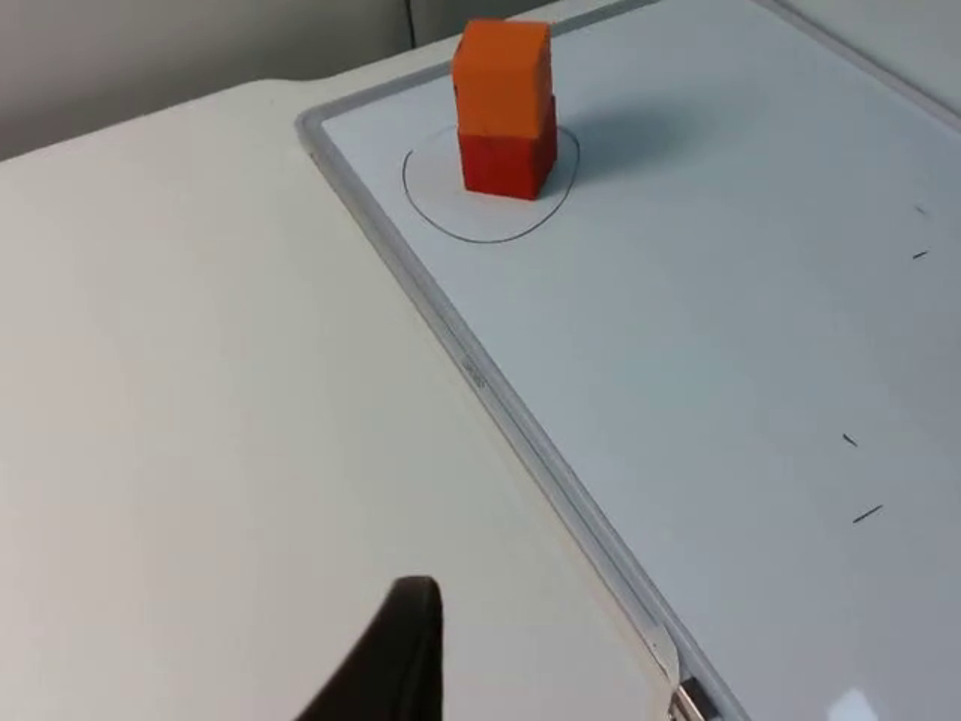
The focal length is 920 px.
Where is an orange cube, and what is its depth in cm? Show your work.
Position in the image: (505, 75)
Endpoints: (452, 78), (550, 78)
Span in the image = 550 - 452 = 98 px
True span: about 5.8 cm
Depth = focal length * true span / span in the image = 920 * 5.8 / 98 = 54.4 cm
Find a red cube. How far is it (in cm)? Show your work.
Position in the image: (505, 162)
Endpoints: (462, 158), (556, 148)
Span in the image = sqrt((556 - 462)^2 + (158 - 148)^2) = 95 px
True span: about 6.3 cm
Depth = focal length * true span / span in the image = 920 * 6.3 / 95 = 61.0 cm
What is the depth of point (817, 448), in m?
0.463
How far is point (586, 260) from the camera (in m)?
0.565
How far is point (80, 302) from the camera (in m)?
0.586
